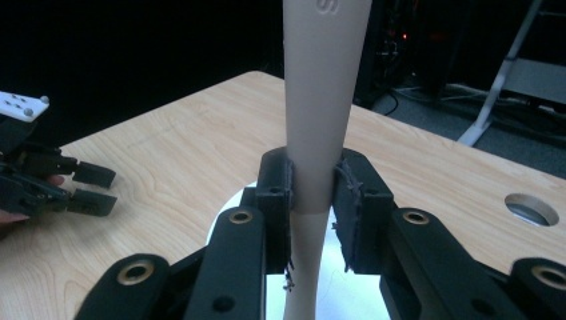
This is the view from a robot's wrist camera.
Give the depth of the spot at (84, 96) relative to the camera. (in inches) Its depth is about 44.1 in.
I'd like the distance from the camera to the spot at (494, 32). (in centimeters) The camera is 177.6 cm from the spot at (494, 32).
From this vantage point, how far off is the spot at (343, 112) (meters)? Around 0.080 m.
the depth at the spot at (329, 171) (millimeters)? About 89 mm from the camera.
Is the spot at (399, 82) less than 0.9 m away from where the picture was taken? No
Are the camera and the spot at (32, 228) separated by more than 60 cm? No
